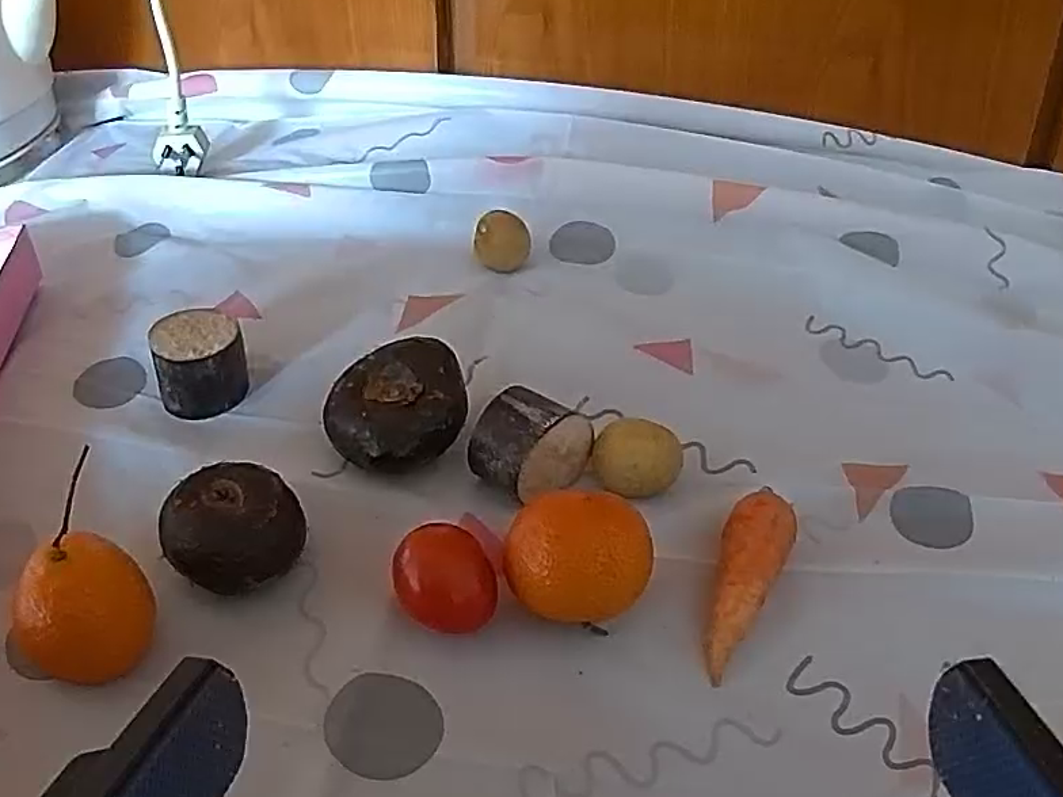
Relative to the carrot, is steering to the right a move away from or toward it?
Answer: Toward.
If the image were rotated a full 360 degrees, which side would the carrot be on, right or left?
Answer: Right.
